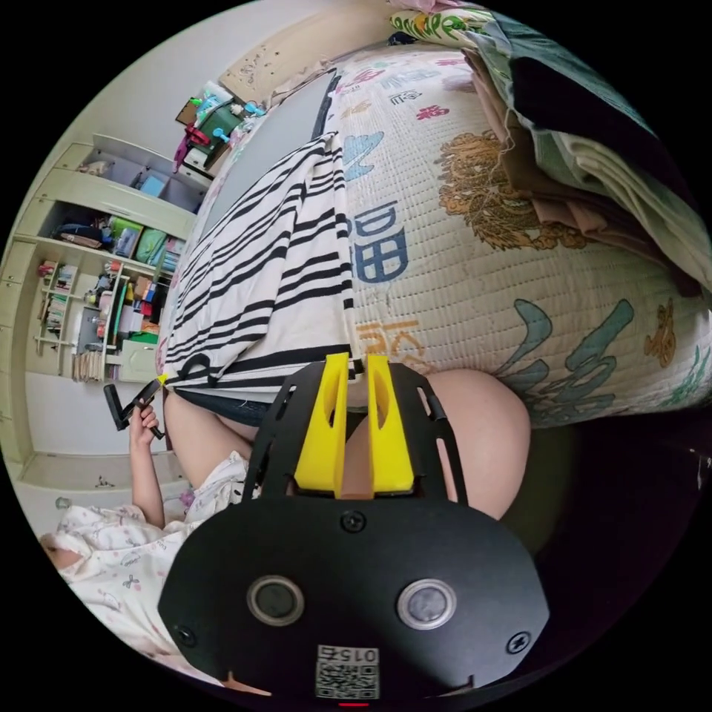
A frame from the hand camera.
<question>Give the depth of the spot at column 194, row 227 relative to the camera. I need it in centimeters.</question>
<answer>~76.4 cm</answer>
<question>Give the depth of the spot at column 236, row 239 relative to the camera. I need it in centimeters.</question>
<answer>~34.0 cm</answer>
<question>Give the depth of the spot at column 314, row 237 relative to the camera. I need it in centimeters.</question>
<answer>~23.7 cm</answer>
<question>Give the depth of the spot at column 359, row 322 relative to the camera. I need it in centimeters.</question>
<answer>~21.6 cm</answer>
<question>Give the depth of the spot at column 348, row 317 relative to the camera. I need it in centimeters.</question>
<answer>~21.4 cm</answer>
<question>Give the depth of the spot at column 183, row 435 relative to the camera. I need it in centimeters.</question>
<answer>~47.6 cm</answer>
